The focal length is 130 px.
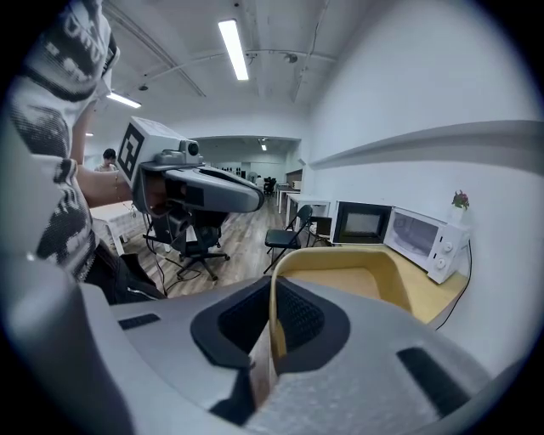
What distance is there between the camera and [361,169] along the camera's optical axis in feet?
4.288

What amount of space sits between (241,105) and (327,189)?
3057mm

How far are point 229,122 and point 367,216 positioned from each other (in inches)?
145.12

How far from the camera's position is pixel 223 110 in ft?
9.043

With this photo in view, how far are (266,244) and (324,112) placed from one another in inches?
99.50

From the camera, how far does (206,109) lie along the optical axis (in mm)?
2716

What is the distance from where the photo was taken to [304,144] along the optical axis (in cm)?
302.9

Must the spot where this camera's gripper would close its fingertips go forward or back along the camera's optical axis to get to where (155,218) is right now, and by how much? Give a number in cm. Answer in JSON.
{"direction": "forward", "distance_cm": 2.9}

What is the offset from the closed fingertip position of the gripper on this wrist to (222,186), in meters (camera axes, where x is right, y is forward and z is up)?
(-0.041, 0.010, 0.080)

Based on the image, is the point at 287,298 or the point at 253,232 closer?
the point at 287,298

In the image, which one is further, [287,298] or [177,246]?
[177,246]

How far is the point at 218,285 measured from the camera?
3.950 feet

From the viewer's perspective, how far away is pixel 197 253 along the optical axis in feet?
4.119

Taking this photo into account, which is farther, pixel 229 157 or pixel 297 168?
pixel 229 157

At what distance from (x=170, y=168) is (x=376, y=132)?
4.733 feet

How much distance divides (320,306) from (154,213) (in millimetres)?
182

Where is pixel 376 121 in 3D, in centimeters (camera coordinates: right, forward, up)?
(94.1, 81.7, 85.0)

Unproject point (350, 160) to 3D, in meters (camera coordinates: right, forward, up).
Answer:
(1.066, 1.518, 0.743)

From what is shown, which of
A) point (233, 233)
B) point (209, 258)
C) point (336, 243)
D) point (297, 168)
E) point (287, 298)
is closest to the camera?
point (287, 298)

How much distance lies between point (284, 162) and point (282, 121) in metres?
2.124

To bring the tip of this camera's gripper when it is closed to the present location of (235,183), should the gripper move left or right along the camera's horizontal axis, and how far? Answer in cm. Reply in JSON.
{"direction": "left", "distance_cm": 3.2}

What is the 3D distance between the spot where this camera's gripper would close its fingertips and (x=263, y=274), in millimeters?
1482

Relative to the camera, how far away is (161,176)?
11.0cm

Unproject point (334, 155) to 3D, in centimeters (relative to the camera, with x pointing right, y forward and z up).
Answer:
(92.9, 171.5, 89.2)

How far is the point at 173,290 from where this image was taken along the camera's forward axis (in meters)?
1.013

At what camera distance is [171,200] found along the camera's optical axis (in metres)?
0.131

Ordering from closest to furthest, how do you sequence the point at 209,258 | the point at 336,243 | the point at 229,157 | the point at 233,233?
the point at 336,243 < the point at 209,258 < the point at 233,233 < the point at 229,157
